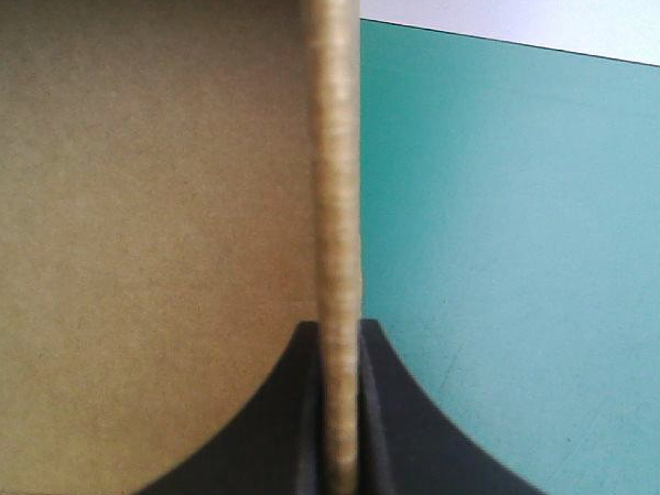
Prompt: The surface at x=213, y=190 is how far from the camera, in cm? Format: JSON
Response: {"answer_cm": 15.4}

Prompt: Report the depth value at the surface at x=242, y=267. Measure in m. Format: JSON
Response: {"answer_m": 0.158}

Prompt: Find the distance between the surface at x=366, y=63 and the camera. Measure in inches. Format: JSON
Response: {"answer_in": 19.7}

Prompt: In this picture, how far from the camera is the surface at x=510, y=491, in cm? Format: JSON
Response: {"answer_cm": 6.4}

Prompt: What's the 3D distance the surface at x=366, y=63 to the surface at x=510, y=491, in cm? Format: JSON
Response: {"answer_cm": 48.1}

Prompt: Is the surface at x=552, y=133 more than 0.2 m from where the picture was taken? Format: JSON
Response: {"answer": true}

